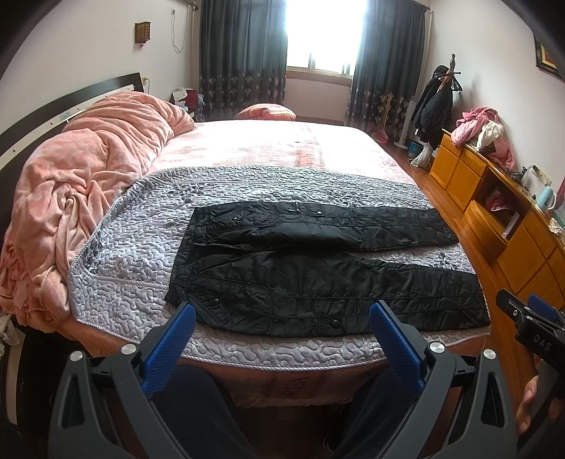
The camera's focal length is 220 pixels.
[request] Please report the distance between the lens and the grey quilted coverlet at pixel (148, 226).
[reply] roughly 0.582 metres
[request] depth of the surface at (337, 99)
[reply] roughly 2.676 metres
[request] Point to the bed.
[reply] (274, 148)
